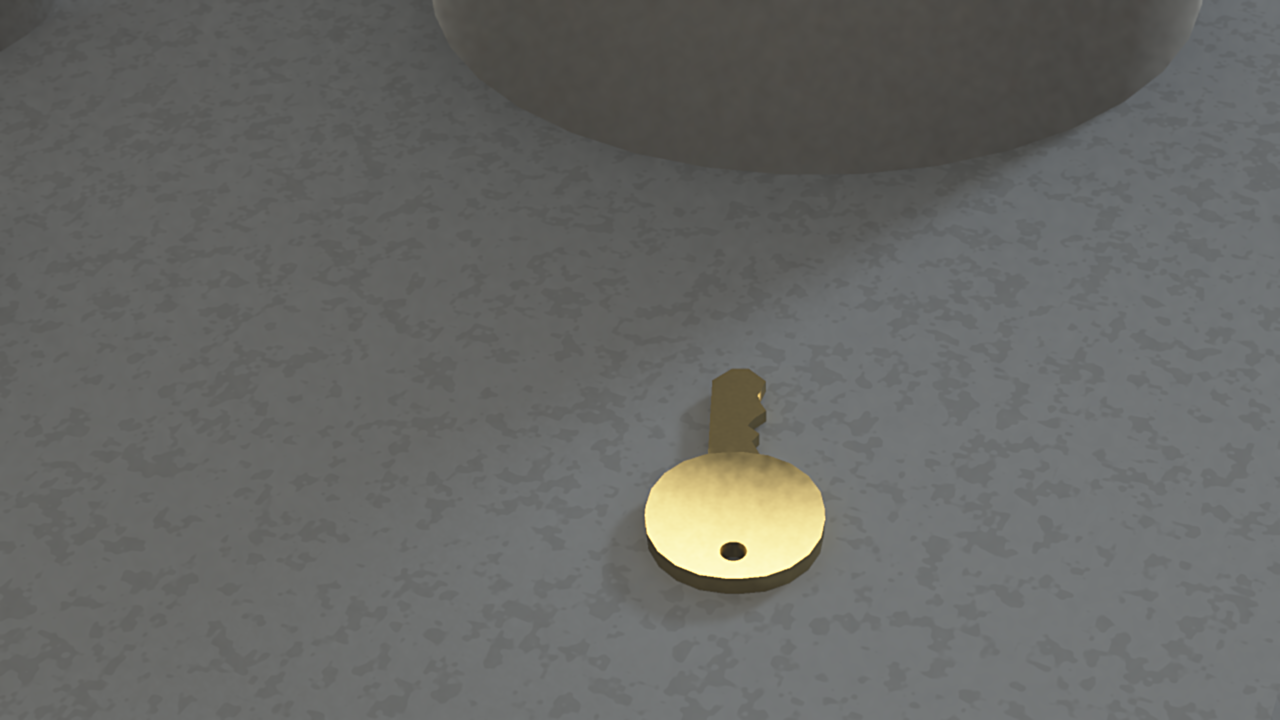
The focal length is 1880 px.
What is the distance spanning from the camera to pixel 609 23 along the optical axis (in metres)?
0.336

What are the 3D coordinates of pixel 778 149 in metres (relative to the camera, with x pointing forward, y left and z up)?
(0.342, -0.025, 0.038)

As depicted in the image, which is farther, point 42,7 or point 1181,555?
point 42,7

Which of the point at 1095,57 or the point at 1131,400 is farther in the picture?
the point at 1095,57

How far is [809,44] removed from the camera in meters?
0.326

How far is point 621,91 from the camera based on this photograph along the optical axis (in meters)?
0.345

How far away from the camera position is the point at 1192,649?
254 millimetres

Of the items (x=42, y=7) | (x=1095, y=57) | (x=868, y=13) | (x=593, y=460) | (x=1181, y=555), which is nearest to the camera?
(x=1181, y=555)

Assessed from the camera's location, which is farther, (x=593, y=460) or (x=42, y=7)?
(x=42, y=7)

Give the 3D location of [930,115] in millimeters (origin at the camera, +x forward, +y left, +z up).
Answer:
(338, -52, 44)

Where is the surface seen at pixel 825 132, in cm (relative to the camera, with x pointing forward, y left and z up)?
(33.8, -3.3, 4.1)

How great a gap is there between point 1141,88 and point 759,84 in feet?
0.267

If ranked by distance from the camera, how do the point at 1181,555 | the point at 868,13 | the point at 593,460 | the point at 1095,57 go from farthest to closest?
the point at 1095,57, the point at 868,13, the point at 593,460, the point at 1181,555

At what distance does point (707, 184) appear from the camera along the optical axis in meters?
0.344

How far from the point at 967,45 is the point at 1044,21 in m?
0.015

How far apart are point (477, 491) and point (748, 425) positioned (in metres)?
0.043

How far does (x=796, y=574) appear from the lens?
0.266m

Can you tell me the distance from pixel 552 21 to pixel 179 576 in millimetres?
129

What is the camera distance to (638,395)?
299mm

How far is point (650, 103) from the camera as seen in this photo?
343 millimetres

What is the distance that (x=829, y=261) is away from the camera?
32.4 cm

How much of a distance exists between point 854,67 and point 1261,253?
7.7 centimetres

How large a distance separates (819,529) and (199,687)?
8.9 centimetres
